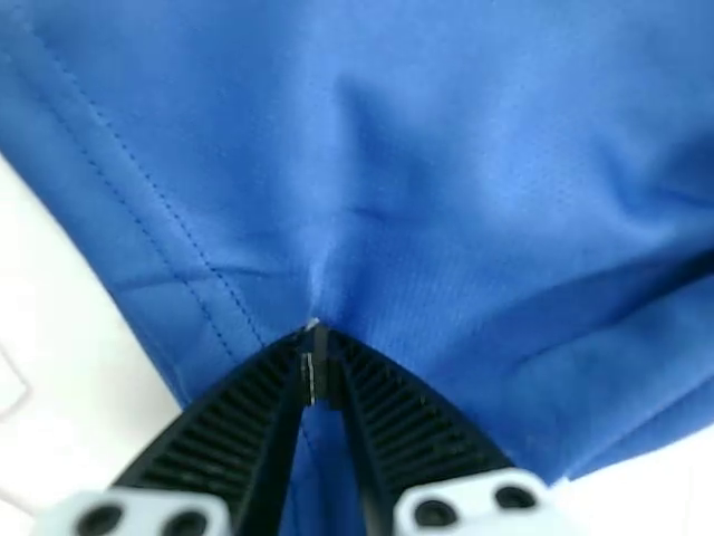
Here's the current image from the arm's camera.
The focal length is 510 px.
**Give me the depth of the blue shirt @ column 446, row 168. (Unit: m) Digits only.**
0.116

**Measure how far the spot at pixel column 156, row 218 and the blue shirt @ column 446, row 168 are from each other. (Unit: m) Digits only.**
0.067

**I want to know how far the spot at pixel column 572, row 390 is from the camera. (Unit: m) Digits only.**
0.131

